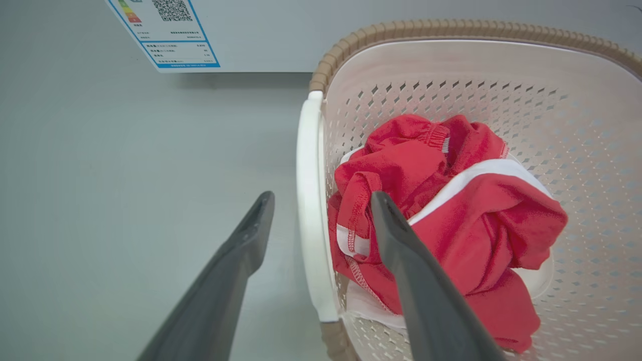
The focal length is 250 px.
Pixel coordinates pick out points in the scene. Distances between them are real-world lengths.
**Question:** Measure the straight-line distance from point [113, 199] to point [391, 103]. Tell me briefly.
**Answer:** Straight-line distance, point [113, 199] to point [391, 103]: 303 millimetres.

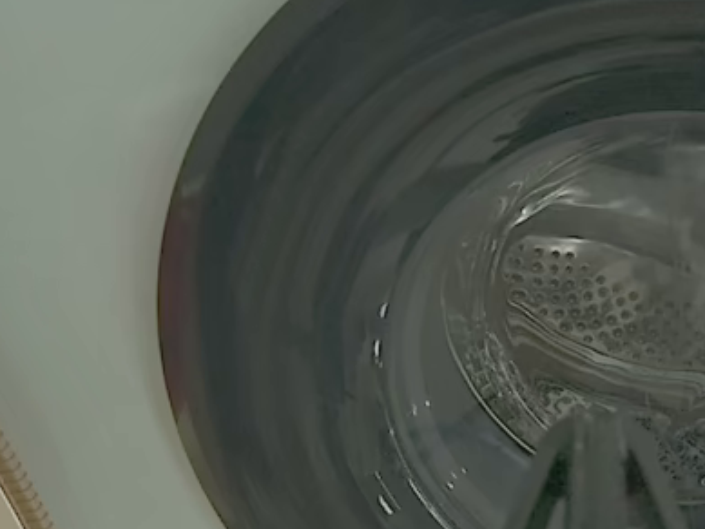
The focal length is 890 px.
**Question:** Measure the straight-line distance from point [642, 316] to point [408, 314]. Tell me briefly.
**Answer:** Straight-line distance, point [642, 316] to point [408, 314]: 122 millimetres.

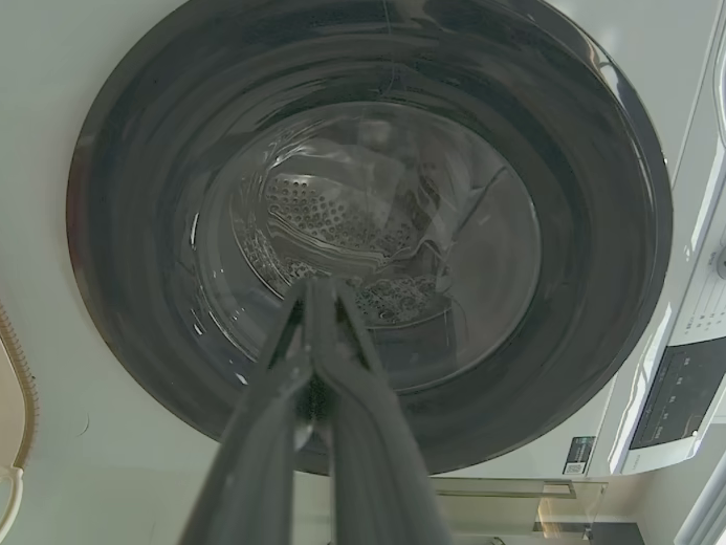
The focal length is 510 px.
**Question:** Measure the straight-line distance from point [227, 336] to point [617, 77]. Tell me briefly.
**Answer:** Straight-line distance, point [227, 336] to point [617, 77]: 402 millimetres.

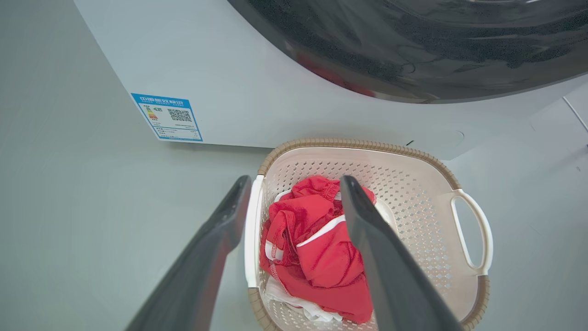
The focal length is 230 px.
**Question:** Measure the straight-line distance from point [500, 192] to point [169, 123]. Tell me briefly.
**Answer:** Straight-line distance, point [500, 192] to point [169, 123]: 860 millimetres.

